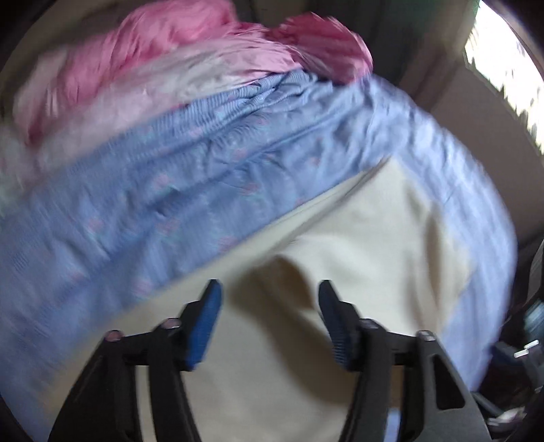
- Tell me: the spot at pixel (x=379, y=219) or the spot at pixel (x=312, y=121), which is nearer the camera?
- The spot at pixel (x=379, y=219).
- Say the depth of the spot at pixel (x=245, y=390). Measure in inches.
- 5.9 in.
- In three-dimensional space, how far apart are the spot at pixel (x=312, y=121) and the spot at pixel (x=245, y=390)? Measure in inches.
- 15.2 in.
- The spot at pixel (x=97, y=194) and the spot at pixel (x=139, y=106): which is further from the camera?
- The spot at pixel (x=139, y=106).
- Straight-line distance, the spot at pixel (x=139, y=106) to the spot at pixel (x=379, y=219)? Measure in inches.
- 16.1 in.
- Give me the direct distance from the spot at pixel (x=366, y=188) to the spot at pixel (x=97, y=194). Measure in inches.
- 13.7 in.
- What's the depth of the spot at pixel (x=366, y=188) in this frame? Measure in inches.
- 9.7 in.
